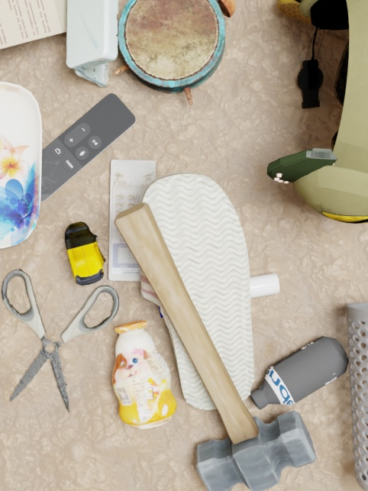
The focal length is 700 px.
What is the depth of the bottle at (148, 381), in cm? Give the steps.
Edges: (130, 322), (151, 428)
Real size parallel to the image plane ≈ 11.5 cm
Size in pixels = √((151 − 130)² + (428 − 322)²) = 108 px
Depth = focal length × real size ÷ size in pixels = 700 × 11.5 ÷ 108 = 74.5 cm
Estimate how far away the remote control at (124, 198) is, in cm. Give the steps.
Edges: (133, 160), (130, 281)
Real size parallel to the image plane ≈ 13.6 cm
Size in pixels = √((133 − 130)² + (281 − 160)²) = 121 px
Depth = focal length × real size ÷ size in pixels = 700 × 13.6 ÷ 121 = 78.7 cm
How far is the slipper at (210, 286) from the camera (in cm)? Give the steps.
Edges: (176, 174), (213, 408)
Real size parallel to the image plane ≈ 24.8 cm
Size in pixels = √((213 − 176)² + (408 − 174)²) = 237 px
Depth = focal length × real size ÷ size in pixels = 700 × 24.8 ÷ 237 = 73.2 cm
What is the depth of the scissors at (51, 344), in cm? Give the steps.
Edges: (13, 270), (13, 399)
Real size parallel to the image plane ≈ 14.2 cm
Size in pixels = 399 − 270 = 129 px
Depth = focal length × real size ÷ size in pixels = 700 × 14.2 ÷ 129 = 77.1 cm
